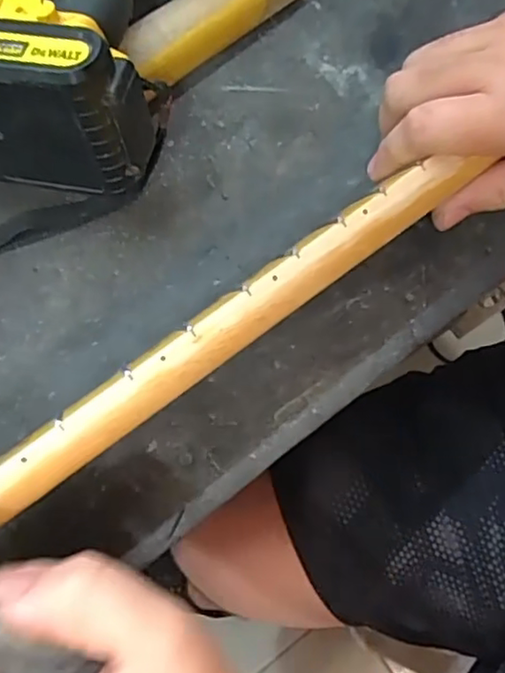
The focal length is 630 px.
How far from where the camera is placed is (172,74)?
0.33 metres

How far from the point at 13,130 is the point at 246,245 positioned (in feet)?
0.40

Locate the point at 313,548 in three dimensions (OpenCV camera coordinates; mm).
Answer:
(43, 150, 458)

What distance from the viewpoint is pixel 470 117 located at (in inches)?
9.87

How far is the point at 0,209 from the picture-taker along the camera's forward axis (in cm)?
32.2

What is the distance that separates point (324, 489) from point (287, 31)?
313 millimetres

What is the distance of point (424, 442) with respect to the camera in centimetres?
47.4

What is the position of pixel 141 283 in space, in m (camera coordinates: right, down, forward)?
(-0.057, -0.028, 0.317)

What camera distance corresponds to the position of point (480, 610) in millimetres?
449

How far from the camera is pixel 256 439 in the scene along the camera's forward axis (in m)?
0.30

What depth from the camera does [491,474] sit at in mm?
442

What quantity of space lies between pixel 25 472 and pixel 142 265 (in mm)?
128

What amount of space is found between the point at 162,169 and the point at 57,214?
0.198ft

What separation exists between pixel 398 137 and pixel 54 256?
17.8 cm

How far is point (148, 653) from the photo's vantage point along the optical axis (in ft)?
0.68

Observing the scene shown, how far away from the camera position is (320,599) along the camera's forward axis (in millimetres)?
470

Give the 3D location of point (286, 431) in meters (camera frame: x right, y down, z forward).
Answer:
(0.016, 0.044, 0.302)
